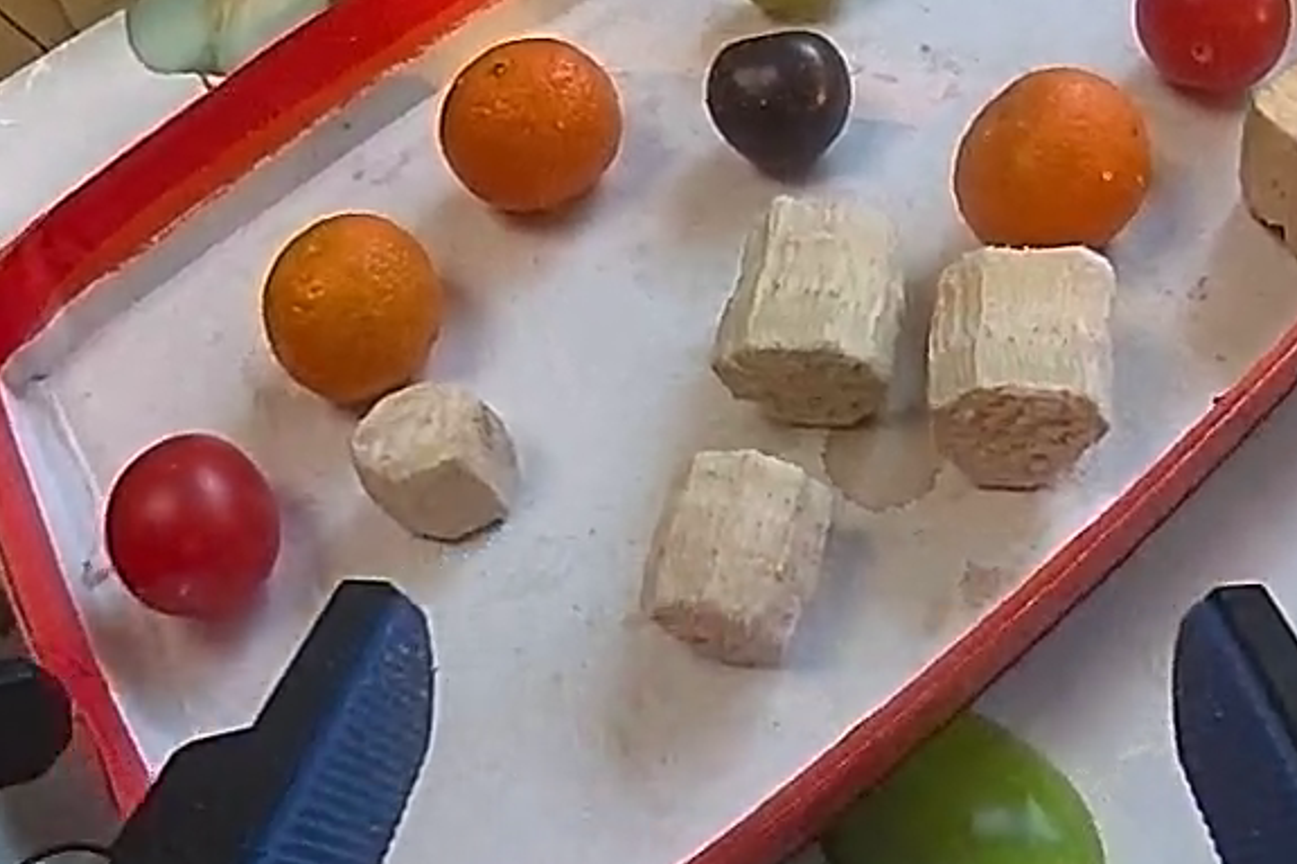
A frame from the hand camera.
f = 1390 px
To reach the red-rimmed white tray at (614, 783), does the beige chunk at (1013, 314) need to go left or right, judging by the image?

left

If the robot picked up the red-rimmed white tray at (614, 783), which way would it have to carry it in the image to reach the beige chunk, down or up?

up

Is a gripper opening of 1.6 centimetres wide enough to fit around the beige chunk?

no

